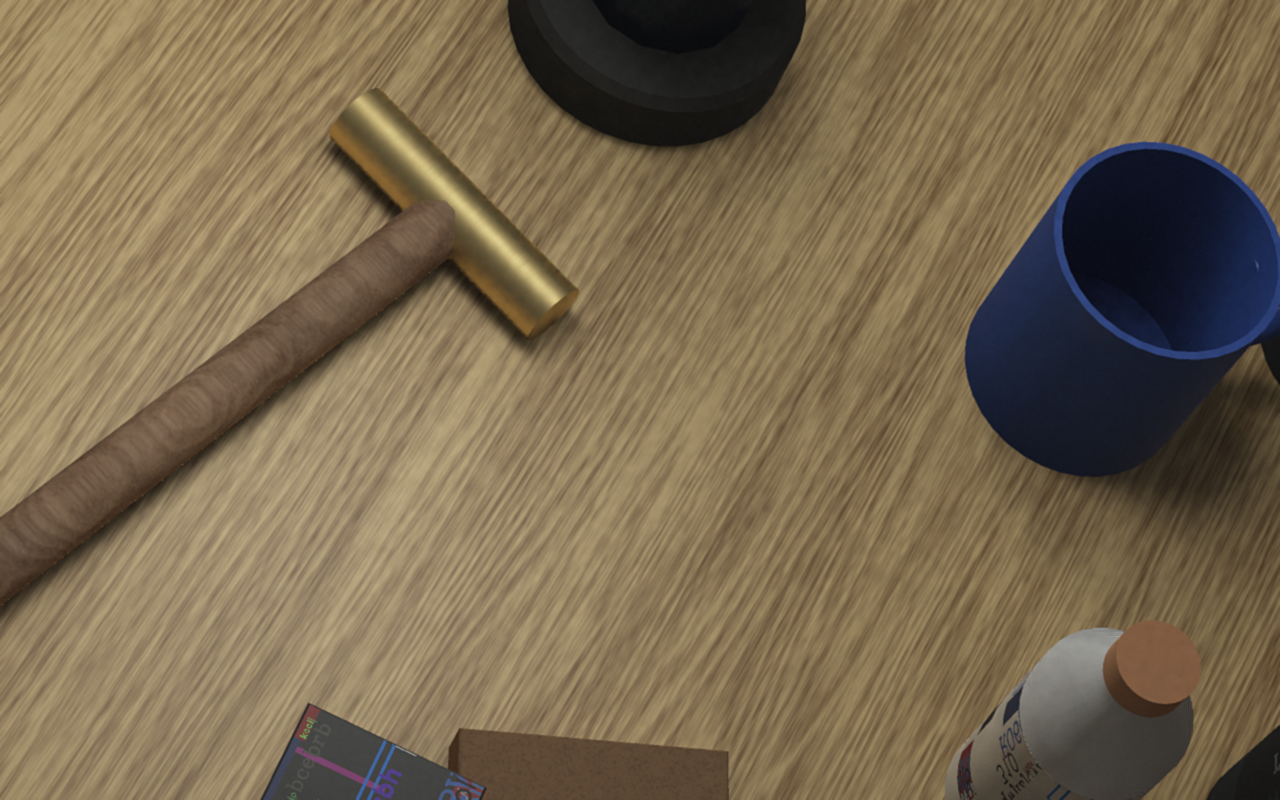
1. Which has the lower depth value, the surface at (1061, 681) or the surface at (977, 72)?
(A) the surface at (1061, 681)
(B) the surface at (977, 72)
(A) the surface at (1061, 681)
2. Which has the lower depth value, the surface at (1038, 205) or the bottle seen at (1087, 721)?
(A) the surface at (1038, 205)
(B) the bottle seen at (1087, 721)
(B) the bottle seen at (1087, 721)
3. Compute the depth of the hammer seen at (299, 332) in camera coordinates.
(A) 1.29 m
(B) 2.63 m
(A) 1.29 m
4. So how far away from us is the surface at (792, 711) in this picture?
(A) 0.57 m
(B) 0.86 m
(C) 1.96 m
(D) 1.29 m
(D) 1.29 m
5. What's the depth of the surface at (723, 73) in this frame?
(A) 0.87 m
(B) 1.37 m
(B) 1.37 m
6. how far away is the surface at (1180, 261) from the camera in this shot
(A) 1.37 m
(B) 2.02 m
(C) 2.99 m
(A) 1.37 m
